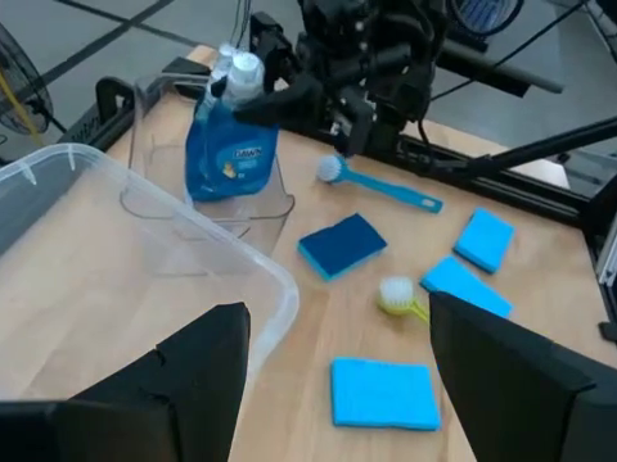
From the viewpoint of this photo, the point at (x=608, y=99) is 318 cm away.
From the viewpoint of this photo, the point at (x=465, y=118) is 251 cm away.
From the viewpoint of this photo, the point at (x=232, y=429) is 9 cm away.
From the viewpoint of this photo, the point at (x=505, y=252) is 61 cm away.
